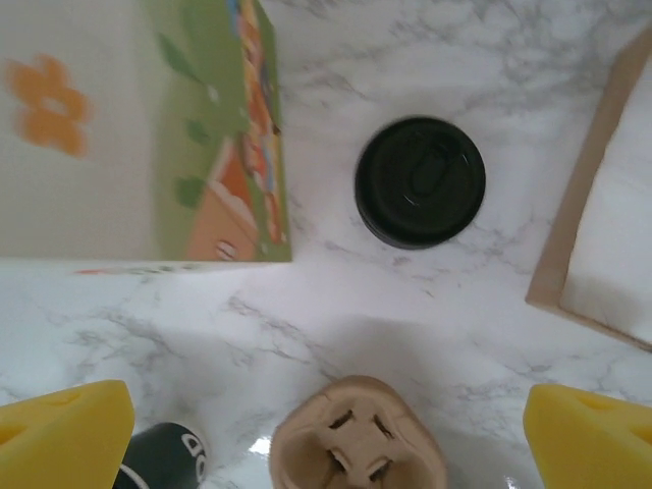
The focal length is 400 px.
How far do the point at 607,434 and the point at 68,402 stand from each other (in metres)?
0.099

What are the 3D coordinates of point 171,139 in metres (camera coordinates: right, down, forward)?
(-0.063, -0.044, 0.162)

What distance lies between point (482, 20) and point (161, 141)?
0.289 meters

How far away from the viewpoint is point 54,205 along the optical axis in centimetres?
10.5

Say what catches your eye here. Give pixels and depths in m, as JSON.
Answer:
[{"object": "brown-edged tray", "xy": [576, 204], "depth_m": 0.267}, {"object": "squat black cylinder", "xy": [420, 182], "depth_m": 0.259}]

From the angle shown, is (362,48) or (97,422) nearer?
(97,422)

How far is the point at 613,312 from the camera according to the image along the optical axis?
0.277 metres

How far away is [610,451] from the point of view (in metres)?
0.066

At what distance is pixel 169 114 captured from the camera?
161 mm

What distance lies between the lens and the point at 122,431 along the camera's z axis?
0.091 meters

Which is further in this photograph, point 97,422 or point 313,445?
point 313,445

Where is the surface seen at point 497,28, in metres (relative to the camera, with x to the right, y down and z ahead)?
(0.138, -0.176, 0.318)

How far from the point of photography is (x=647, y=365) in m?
0.288

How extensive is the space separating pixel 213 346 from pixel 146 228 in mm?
225

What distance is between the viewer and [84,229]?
4.52 inches

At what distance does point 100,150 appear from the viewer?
0.397 ft

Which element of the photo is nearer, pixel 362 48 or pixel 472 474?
pixel 472 474

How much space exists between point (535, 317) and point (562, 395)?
249 mm
